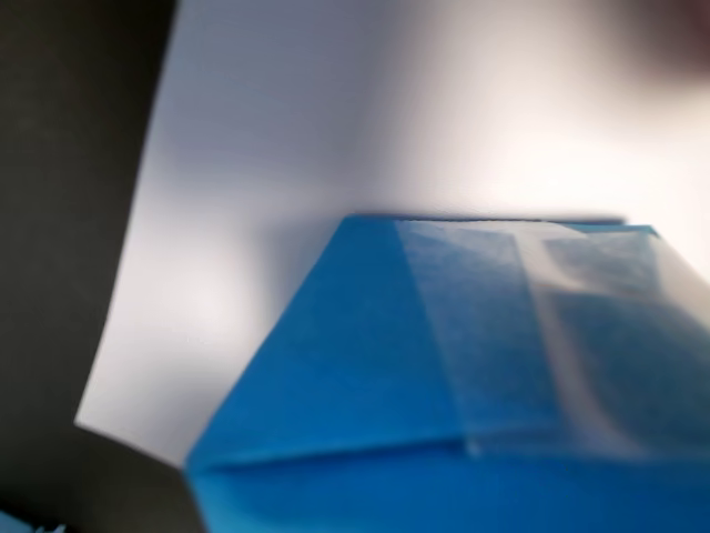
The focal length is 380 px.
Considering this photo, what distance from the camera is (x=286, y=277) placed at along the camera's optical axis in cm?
10.6

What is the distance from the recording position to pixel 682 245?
0.099m

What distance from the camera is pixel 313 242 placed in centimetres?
10.1

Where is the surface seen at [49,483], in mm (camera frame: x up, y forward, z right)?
(-72, 145, -104)

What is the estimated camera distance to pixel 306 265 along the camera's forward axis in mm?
104

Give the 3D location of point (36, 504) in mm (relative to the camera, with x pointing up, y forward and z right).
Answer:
(-84, 151, -114)

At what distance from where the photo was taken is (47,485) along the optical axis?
14.6 centimetres

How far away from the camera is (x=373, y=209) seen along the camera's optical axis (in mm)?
96

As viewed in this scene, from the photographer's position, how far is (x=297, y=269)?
0.105 metres

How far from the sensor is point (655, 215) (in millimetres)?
96

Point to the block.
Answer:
(377, 378)
